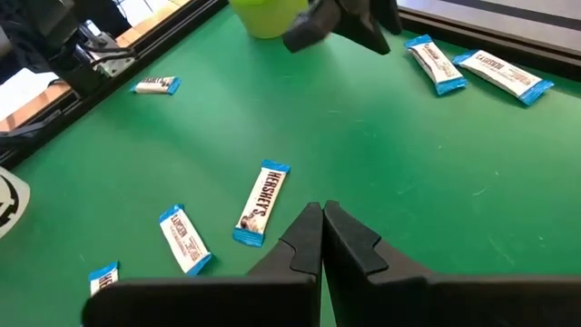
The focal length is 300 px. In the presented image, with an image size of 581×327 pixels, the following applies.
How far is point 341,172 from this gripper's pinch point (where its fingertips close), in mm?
205

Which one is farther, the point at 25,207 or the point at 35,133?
the point at 35,133

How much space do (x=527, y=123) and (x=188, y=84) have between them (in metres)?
0.447

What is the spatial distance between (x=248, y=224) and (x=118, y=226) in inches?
6.88

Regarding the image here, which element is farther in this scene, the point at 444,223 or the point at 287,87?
the point at 287,87

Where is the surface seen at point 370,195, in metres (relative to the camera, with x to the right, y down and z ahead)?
(0.073, 0.032, 0.288)

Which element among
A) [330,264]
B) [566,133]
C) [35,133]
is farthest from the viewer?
[35,133]

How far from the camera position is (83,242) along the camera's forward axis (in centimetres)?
35.4

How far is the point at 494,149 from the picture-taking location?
0.916ft

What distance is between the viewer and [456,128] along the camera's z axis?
30.2 cm

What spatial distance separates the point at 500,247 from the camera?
23.5 cm

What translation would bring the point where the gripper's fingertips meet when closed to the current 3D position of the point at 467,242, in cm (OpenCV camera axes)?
(13.1, 4.8, 13.4)

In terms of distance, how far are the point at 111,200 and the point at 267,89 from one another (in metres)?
0.253

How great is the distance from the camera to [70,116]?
49.3cm

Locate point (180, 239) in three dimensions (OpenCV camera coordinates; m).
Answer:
(-0.123, 0.081, 0.311)

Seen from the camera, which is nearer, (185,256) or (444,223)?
(444,223)

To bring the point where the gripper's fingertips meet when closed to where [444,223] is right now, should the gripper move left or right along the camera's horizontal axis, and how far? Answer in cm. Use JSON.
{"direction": "right", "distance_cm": 11.8}

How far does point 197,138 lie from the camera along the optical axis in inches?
15.62

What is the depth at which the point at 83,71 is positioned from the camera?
1.564 feet

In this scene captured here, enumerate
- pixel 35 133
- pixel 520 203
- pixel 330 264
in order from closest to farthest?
pixel 330 264 < pixel 520 203 < pixel 35 133

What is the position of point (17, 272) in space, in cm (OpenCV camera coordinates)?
(-34.0, 13.3, 35.6)

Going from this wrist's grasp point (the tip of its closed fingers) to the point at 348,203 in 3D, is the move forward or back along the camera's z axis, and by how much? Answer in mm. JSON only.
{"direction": "forward", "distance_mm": 181}

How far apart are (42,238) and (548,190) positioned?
56.1cm

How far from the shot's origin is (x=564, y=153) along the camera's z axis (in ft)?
0.853

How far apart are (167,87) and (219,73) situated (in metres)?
0.087

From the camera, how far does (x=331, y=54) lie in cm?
41.7

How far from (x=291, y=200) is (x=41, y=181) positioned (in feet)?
1.319
